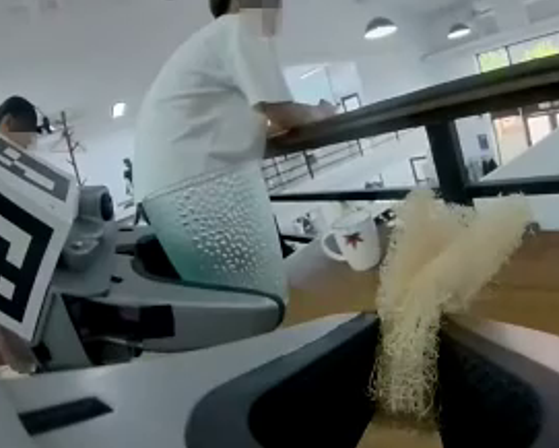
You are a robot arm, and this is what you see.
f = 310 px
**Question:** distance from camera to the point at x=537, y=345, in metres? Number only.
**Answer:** 0.063

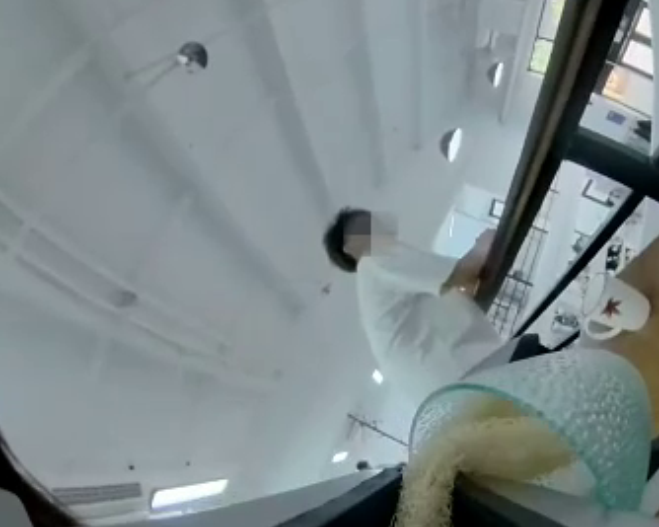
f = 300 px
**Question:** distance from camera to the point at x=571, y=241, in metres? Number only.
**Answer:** 3.375

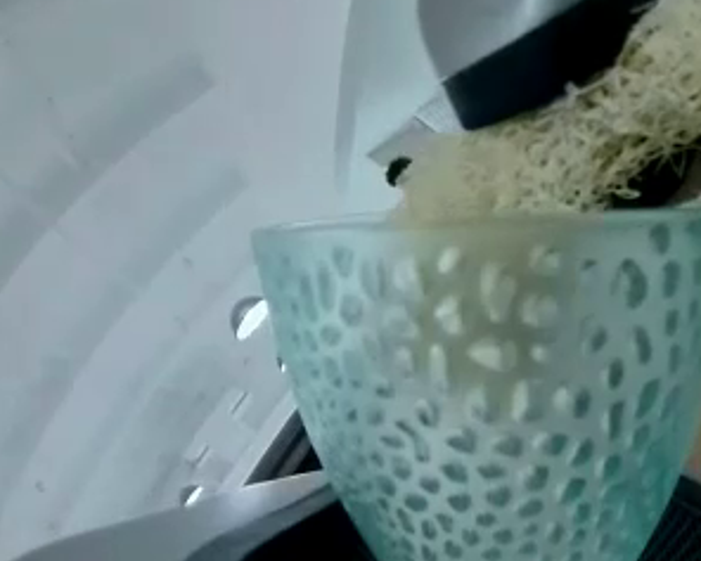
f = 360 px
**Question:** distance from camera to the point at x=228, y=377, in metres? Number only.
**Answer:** 5.246

